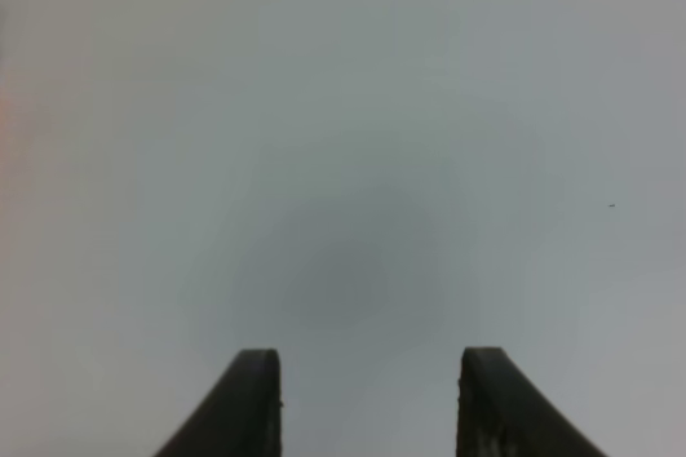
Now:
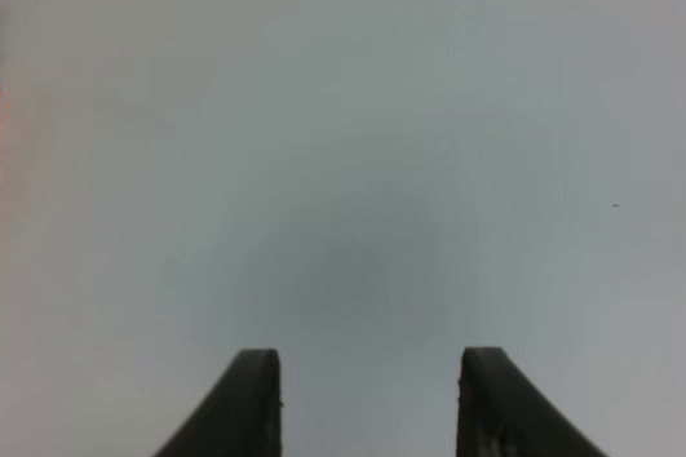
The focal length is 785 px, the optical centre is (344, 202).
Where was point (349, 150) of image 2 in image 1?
[347, 149]
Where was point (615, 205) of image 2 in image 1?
[613, 205]
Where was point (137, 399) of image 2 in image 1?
[136, 398]
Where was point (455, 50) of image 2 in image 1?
[453, 50]
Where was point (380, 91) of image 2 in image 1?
[378, 90]
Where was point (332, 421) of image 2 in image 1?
[331, 420]
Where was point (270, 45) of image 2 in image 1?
[268, 45]
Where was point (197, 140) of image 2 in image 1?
[195, 139]
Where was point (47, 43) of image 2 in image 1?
[44, 41]
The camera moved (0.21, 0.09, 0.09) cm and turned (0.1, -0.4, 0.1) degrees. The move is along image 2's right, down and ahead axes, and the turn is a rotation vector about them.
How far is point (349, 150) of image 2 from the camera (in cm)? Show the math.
In image 1: (347, 149)
Lens distortion: small
With the camera's turn undone = (347, 149) rotated by (-0.1, 0.4, -0.1) degrees = (352, 150)
Disparity in x = 352 − 349 = 3 px, too small to triangulate
Depth ≈ 51.6 cm
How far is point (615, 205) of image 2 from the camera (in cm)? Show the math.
In image 1: (613, 205)
Lens distortion: small
With the camera's turn undone = (613, 205) rotated by (-0.1, 0.4, -0.1) degrees = (619, 206)
Disparity in x = 619 − 615 = 4 px, too small to triangulate
Depth ≈ 47.5 cm
